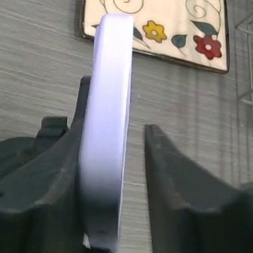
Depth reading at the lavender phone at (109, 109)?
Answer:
~10.8 centimeters
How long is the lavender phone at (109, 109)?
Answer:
~7.9 centimeters
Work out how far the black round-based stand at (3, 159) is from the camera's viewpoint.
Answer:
~33.1 centimeters
